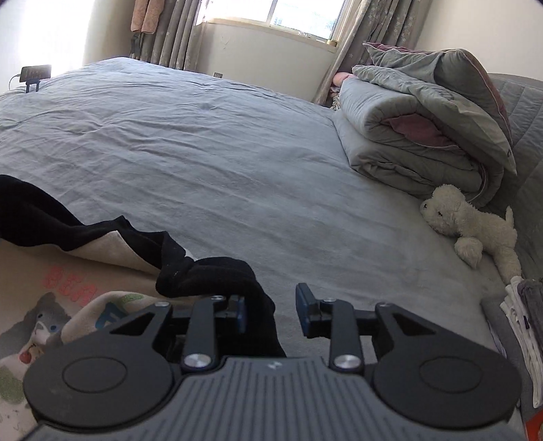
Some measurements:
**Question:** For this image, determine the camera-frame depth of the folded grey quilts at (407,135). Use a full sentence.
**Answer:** Seen from the camera, the folded grey quilts at (407,135) lie at a depth of 55.5 cm.

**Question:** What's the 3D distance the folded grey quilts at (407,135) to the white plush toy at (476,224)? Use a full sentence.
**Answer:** The estimated distance from the white plush toy at (476,224) to the folded grey quilts at (407,135) is 27.8 cm.

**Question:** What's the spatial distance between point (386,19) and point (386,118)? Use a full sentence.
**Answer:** The distance of point (386,19) from point (386,118) is about 196.1 cm.

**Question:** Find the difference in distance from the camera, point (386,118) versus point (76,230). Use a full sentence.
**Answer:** The extra depth of point (386,118) over point (76,230) is 36.7 cm.

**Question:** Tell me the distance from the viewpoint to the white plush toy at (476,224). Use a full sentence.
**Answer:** From the lens, the white plush toy at (476,224) is about 43.5 cm away.

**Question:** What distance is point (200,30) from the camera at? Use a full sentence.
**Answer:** The camera is separated from point (200,30) by 186.2 cm.

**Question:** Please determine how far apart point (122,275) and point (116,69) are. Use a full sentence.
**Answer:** The distance separating point (122,275) and point (116,69) is roughly 143.5 cm.

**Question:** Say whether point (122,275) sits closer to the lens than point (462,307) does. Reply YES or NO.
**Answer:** YES.

